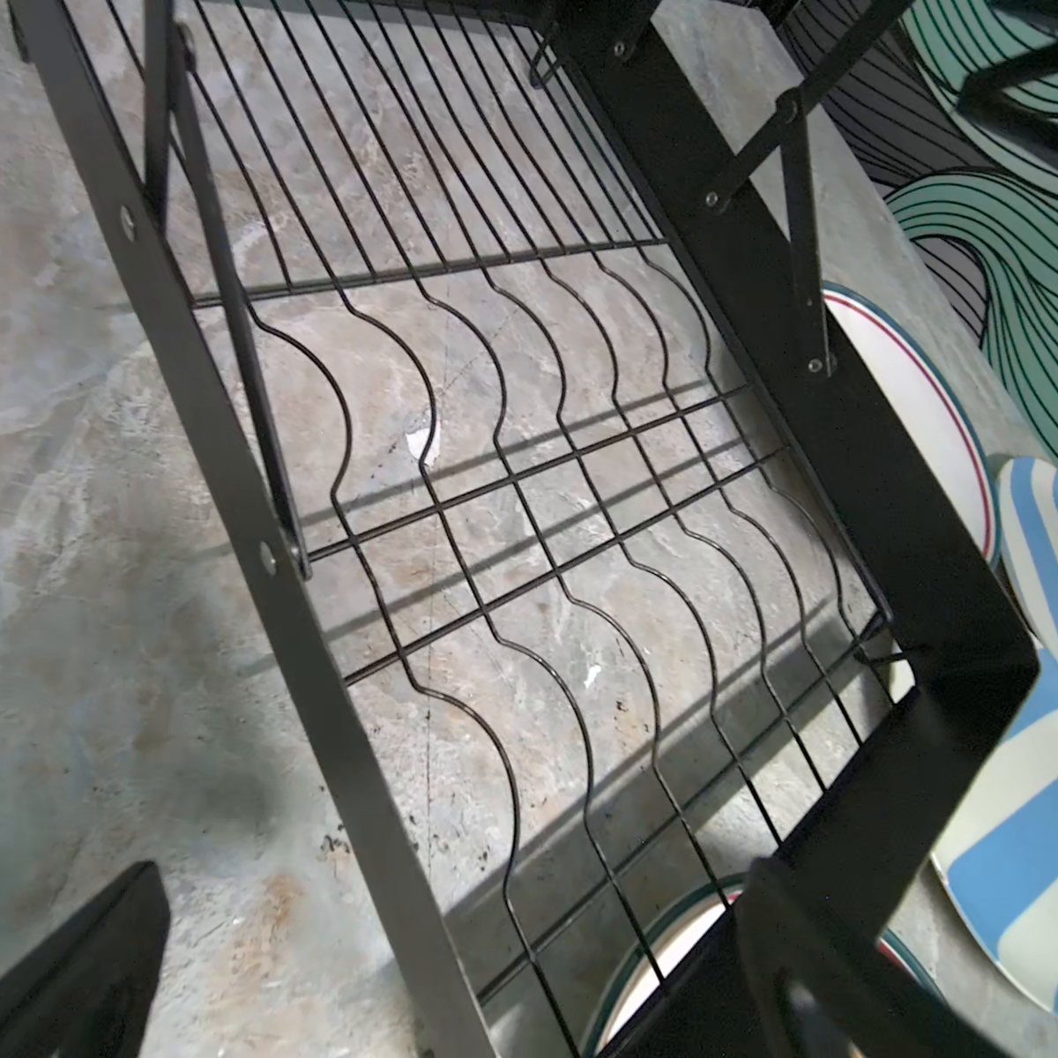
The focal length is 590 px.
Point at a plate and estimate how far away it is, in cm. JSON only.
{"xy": [909, 380], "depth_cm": 40.9}
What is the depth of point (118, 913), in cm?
7.8
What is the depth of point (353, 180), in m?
0.26
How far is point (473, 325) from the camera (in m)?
0.25
